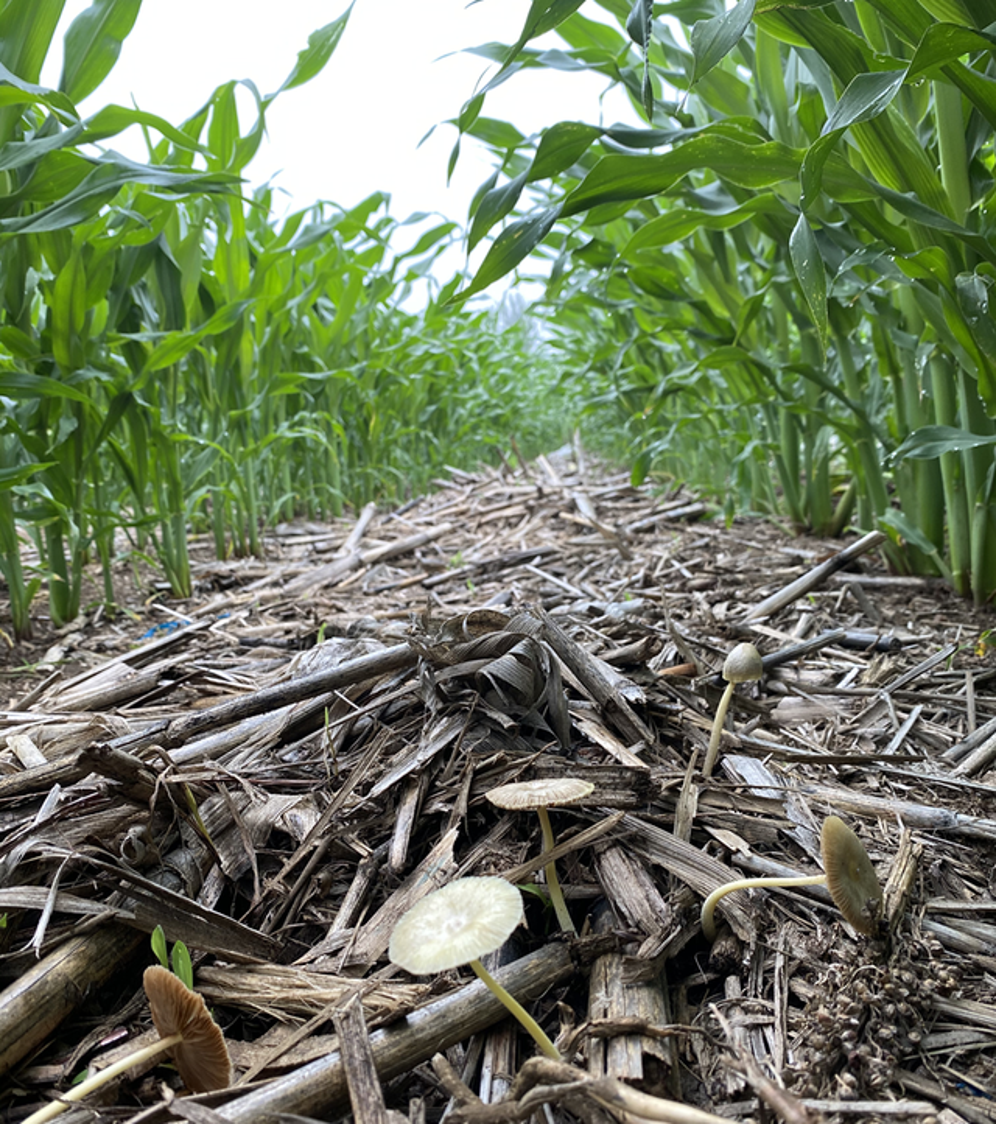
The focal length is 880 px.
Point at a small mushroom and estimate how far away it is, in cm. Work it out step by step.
Position in the image: (836, 878)
Opposite edges: (702, 903), (873, 872)
Apparent size = √((873 − 702)² + (903 − 872)²) = 174 px
Real size ≈ 6.5 cm
Distance = focal length × real size ÷ apparent size = 880 × 6.5 ÷ 174 = 32.9 cm
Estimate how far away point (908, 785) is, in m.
0.483
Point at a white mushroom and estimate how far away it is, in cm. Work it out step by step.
Position in the image: (464, 937)
Opposite edges: (424, 897), (559, 1054)
Apparent size = √((559 − 424)² + (1054 − 897)²) = 207 px
Real size ≈ 6.9 cm
Distance = focal length × real size ÷ apparent size = 880 × 6.9 ÷ 207 = 29.3 cm
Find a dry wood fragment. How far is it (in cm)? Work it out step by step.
Position in the image: (406, 1039)
Opposite edges: (229, 1120), (571, 961)
Apparent size = √((571 − 229)² + (1120 − 961)²) = 377 px
Real size ≈ 14.1 cm
Distance = focal length × real size ÷ apparent size = 880 × 14.1 ÷ 377 = 32.9 cm
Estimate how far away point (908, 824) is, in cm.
44.0
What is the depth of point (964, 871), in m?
0.412
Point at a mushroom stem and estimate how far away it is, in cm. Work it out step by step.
Position in the image: (103, 1078)
Opposite edges: (24, 1123), (181, 1034)
Apparent size = √((181 − 24)² + (1123 − 1034)²) = 180 px
Real size ≈ 6.0 cm
Distance = focal length × real size ÷ apparent size = 880 × 6.0 ÷ 180 = 29.3 cm
